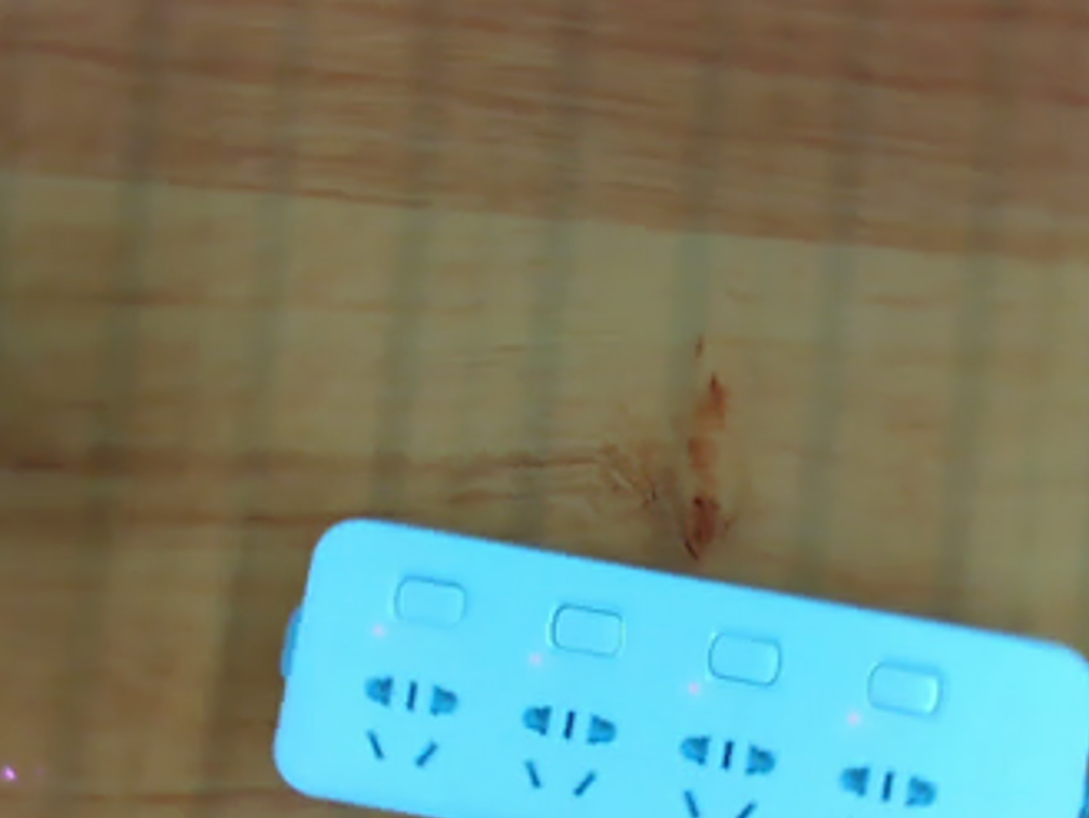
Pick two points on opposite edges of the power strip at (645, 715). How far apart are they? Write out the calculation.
Actual size: about 20.8 cm
Edge pixels: (289, 648), (1080, 797)
Apparent size = sqrt((1080 - 289)^2 + (797 - 648)^2) = 805 px
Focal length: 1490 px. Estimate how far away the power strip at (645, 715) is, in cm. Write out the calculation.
Depth = focal length * actual size / apparent size = 1490 * 20.8 / 805 = 38.5 cm
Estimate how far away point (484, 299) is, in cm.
42.4
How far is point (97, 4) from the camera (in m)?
0.430
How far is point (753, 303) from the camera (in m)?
0.421
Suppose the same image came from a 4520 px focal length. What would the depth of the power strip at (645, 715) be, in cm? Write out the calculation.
Depth = focal length * actual size / apparent size = 4520 * 20.8 / 805 = 116.8 cm
